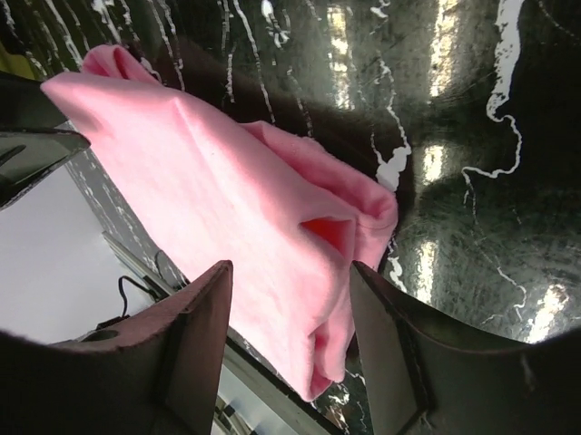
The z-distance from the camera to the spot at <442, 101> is 4.6 inches.
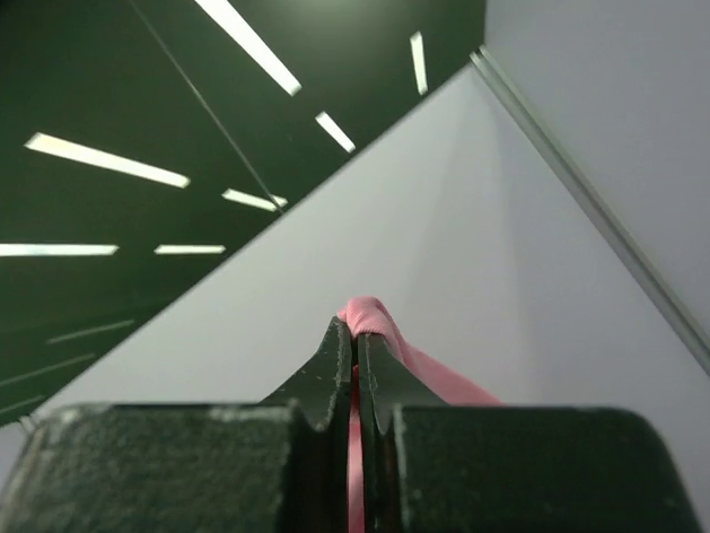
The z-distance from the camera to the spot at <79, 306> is 85.5 inches.
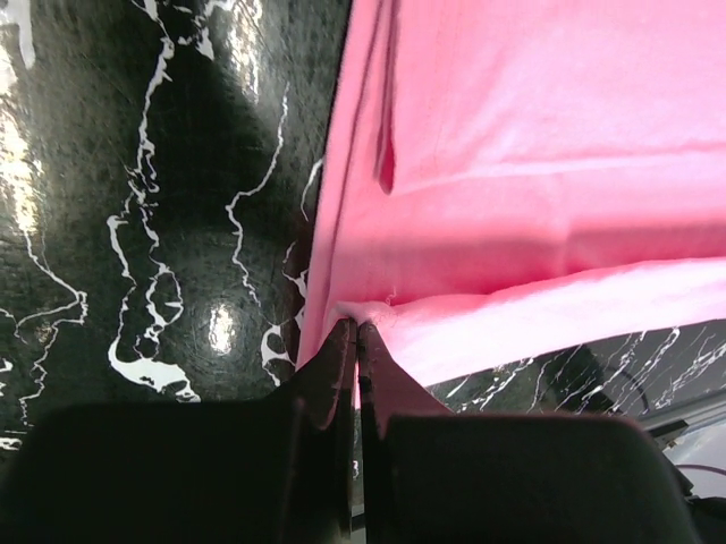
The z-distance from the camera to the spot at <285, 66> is 4.7 inches.
